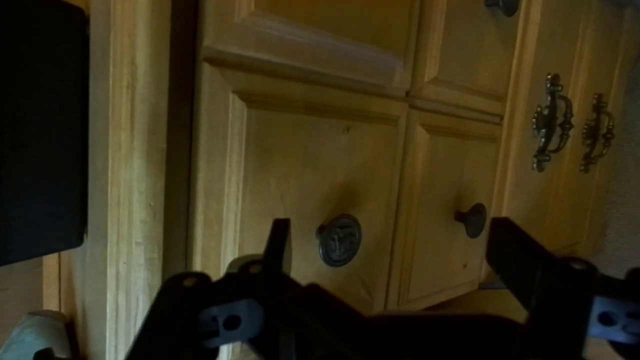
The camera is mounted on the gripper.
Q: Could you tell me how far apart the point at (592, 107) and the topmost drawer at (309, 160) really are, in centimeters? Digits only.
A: 47.6
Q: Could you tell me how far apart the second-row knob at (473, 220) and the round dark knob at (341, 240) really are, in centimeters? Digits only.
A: 15.7
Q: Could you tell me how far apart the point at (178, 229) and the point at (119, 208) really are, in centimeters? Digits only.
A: 2.7
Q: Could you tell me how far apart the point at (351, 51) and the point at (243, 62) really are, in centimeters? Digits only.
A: 7.2
